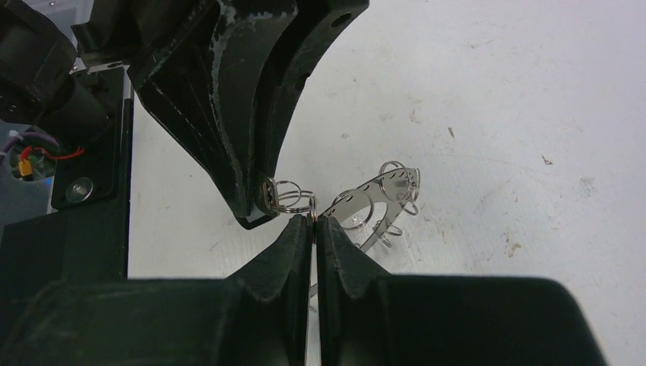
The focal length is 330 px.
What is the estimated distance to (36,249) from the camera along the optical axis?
0.335 metres

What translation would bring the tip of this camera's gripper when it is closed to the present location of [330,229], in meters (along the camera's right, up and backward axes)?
(0.007, 0.001, 0.029)

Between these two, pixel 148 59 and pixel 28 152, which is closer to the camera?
pixel 148 59

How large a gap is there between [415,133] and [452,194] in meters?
0.075

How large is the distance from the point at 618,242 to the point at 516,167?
0.328 feet

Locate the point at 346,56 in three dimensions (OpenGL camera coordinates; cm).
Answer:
(3.2, 15.4, -40.2)

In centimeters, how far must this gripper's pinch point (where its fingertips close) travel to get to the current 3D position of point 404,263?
16.9

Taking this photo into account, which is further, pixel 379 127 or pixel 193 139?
pixel 379 127

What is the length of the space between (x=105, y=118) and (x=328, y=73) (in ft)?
0.871

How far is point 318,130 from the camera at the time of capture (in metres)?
0.361

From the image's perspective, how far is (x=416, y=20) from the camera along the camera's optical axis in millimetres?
415

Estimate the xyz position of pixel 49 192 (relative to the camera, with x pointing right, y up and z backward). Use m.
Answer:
(-0.303, -0.011, -0.364)

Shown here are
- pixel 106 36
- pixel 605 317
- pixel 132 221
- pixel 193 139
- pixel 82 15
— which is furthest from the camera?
pixel 82 15

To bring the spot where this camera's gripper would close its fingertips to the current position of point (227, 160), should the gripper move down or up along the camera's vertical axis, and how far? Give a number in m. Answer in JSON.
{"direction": "up", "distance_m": 0.028}

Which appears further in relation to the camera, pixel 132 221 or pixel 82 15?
pixel 82 15

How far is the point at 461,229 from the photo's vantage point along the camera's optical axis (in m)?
0.298

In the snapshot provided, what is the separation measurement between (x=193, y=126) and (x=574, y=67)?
1.343 feet

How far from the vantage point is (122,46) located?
0.131 meters

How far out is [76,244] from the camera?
1.091 feet

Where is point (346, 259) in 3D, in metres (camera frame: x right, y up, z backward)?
(0.007, -0.021, -0.091)

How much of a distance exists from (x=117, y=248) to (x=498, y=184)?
0.377 meters

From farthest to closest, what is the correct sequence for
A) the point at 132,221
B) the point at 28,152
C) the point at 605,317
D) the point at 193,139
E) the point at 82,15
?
the point at 82,15 → the point at 28,152 → the point at 132,221 → the point at 605,317 → the point at 193,139

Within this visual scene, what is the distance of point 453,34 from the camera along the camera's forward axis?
1.305ft

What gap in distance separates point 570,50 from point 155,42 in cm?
43.8

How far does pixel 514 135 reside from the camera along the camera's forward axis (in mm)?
332

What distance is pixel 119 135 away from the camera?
38.4 cm

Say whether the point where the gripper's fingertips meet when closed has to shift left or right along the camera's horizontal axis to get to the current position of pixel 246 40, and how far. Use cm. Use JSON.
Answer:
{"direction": "left", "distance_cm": 1.7}
